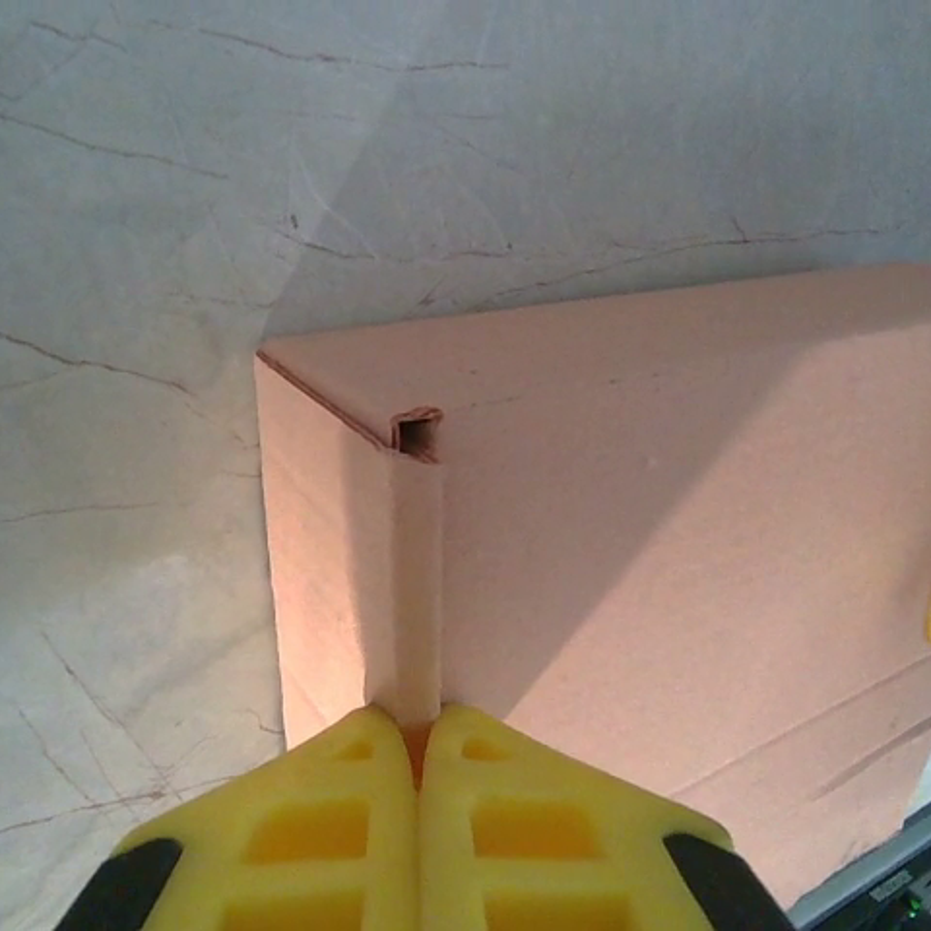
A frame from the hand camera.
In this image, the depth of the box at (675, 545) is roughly 103 mm.
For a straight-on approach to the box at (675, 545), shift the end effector 35 mm to the right and 18 mm up.
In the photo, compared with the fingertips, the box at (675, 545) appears higher.
